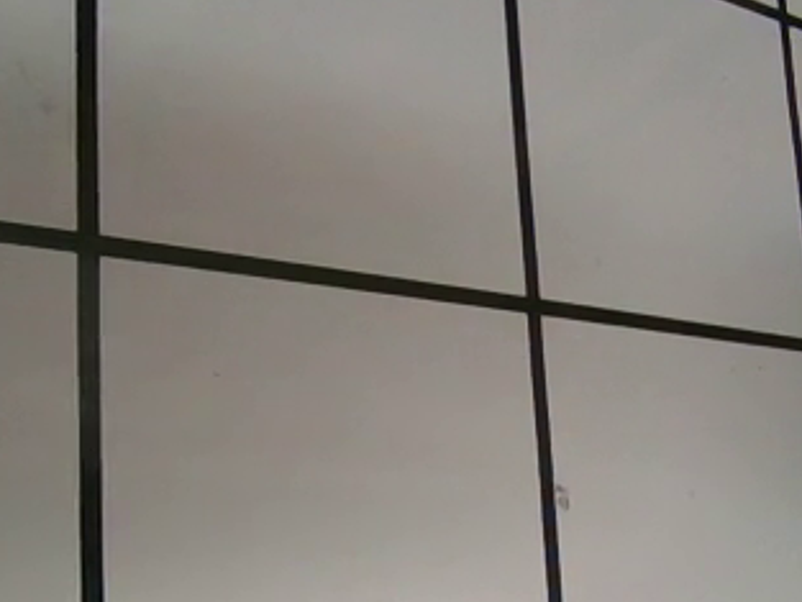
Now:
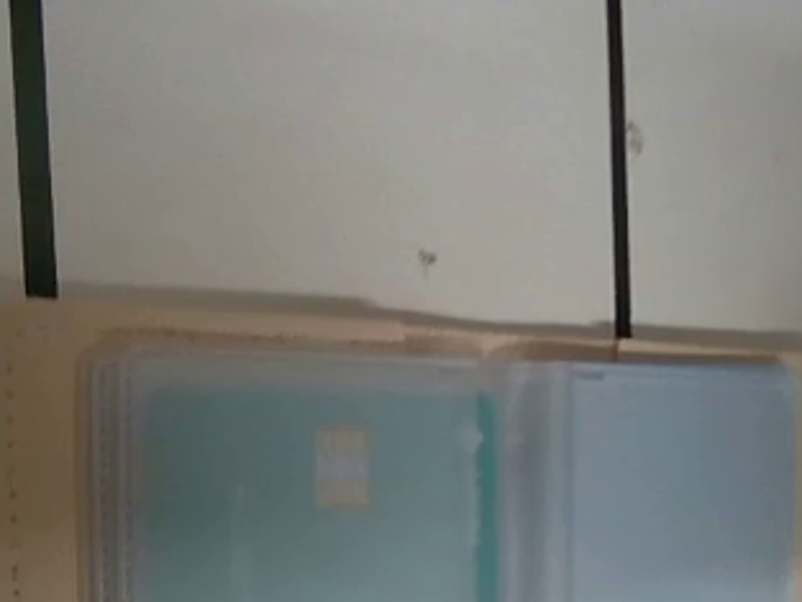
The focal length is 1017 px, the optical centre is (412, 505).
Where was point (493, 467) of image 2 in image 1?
out of view
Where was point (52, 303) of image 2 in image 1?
out of view
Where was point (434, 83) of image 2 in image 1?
[394, 480]
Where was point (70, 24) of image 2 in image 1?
[121, 478]
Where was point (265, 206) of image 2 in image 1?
[261, 589]
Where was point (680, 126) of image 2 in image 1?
[601, 483]
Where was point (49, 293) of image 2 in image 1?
out of view
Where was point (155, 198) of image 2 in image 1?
[178, 593]
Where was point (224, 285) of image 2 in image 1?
out of view
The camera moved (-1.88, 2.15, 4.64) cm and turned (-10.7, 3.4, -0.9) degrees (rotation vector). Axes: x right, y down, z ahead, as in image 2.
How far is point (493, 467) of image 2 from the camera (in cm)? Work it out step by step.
In image 1: out of view, so can't triangulate
Depth: about 15.5 cm
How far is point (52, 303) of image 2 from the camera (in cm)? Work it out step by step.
In image 1: out of view, so can't triangulate
Depth: about 12.5 cm
